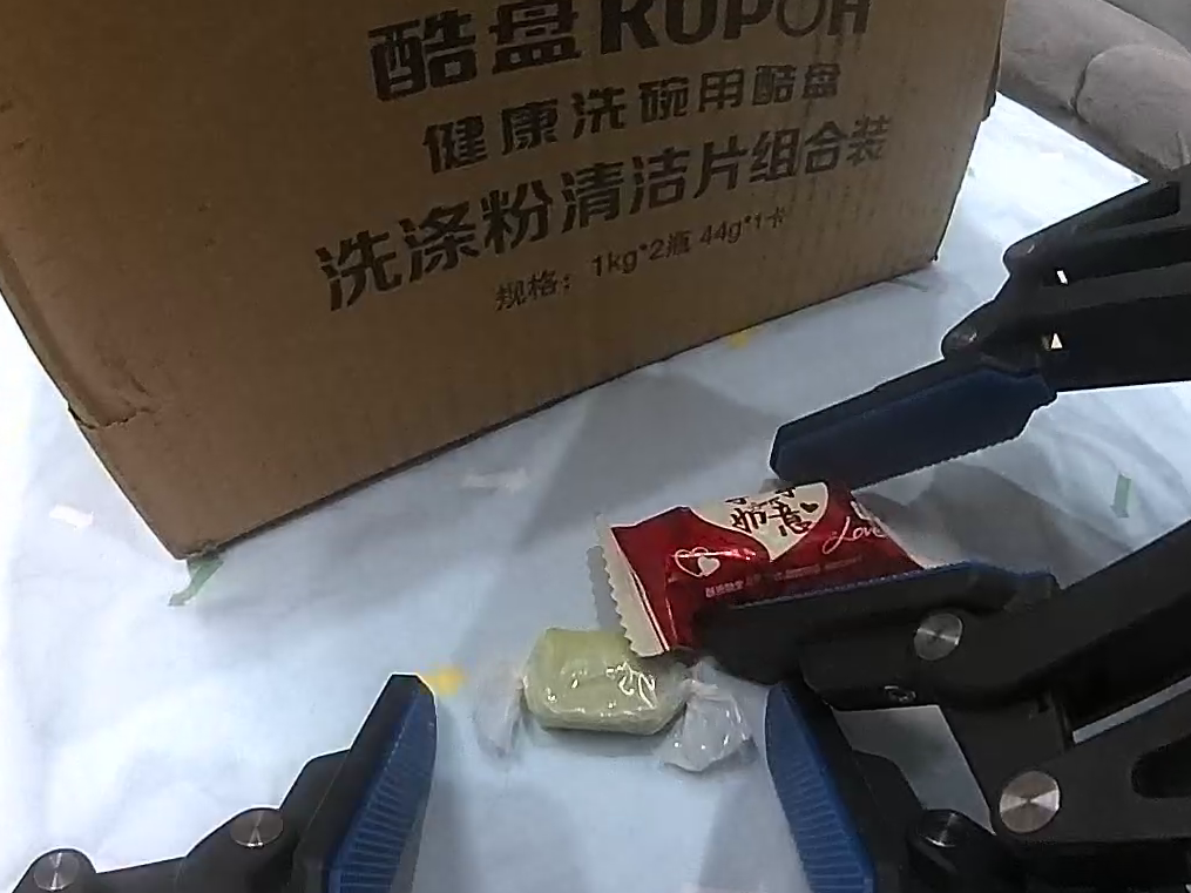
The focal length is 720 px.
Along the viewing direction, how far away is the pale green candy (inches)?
Around 4.7 inches.
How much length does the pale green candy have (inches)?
around 1.1 inches
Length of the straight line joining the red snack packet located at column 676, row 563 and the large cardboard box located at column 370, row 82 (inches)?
They're about 3.7 inches apart.
